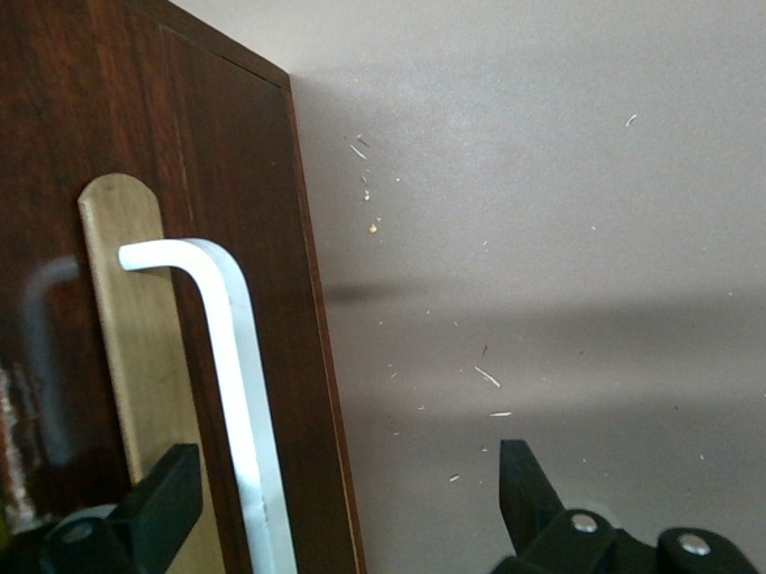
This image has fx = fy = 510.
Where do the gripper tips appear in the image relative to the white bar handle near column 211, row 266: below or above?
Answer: In the image, the gripper tips are below the white bar handle near column 211, row 266.
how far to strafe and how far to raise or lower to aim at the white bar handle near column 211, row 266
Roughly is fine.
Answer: Pointing the fingers straight at the white bar handle near column 211, row 266 calls for a shift of 4 cm to the left and 6 cm up.
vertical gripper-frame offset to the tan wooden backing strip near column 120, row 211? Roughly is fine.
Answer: For the arm to point straight at the tan wooden backing strip near column 120, row 211, its up/down shift in the gripper's own frame is 8 cm up.
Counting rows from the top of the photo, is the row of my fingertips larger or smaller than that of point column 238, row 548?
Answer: The row number is smaller for the fingertips.
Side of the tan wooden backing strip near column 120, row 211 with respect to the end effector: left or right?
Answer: To reach the tan wooden backing strip near column 120, row 211, the hand has to go left.
